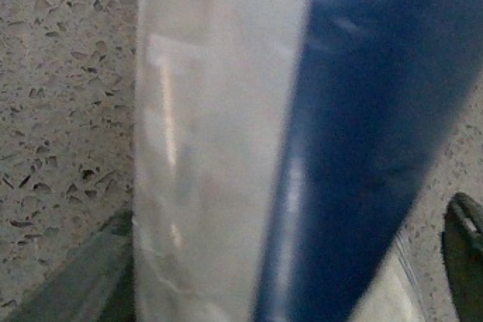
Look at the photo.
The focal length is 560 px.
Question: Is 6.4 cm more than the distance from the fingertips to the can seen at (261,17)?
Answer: Yes.

